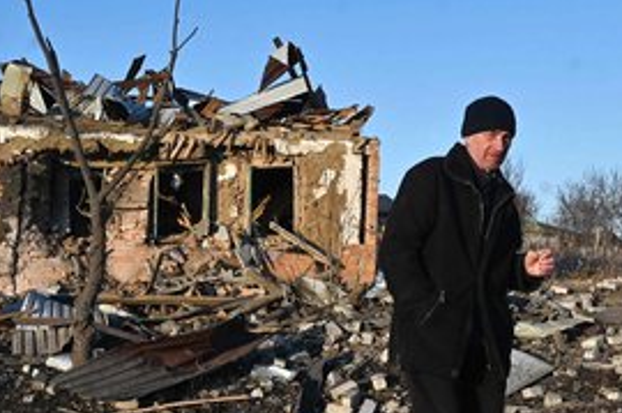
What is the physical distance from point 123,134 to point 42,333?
5.69 metres

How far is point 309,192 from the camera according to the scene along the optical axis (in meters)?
19.4

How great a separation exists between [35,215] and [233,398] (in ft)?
27.8

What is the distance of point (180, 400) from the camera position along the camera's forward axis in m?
12.1

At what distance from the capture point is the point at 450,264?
448 centimetres

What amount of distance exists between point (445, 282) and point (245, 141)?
15.0 meters

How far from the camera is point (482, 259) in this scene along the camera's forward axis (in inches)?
178

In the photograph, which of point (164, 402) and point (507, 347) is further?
point (164, 402)

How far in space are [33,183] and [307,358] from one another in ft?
25.3

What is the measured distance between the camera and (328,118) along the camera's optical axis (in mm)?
19400

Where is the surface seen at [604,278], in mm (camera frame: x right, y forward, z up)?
(5282, 21243, -1276)

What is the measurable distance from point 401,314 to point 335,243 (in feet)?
48.6

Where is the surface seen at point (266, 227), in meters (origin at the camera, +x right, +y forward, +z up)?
(-0.74, 19.99, -0.35)

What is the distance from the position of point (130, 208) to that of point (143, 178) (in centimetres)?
54

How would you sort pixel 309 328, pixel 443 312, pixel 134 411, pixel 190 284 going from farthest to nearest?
pixel 190 284
pixel 309 328
pixel 134 411
pixel 443 312

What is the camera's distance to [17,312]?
1577cm

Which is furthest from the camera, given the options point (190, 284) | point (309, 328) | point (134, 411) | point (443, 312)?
point (190, 284)

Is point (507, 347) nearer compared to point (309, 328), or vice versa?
point (507, 347)

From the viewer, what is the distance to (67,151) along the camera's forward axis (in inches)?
756

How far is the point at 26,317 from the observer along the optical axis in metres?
14.7

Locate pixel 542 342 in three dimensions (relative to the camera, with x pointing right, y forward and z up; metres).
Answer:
(2.79, 14.24, -1.64)

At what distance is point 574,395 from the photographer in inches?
465
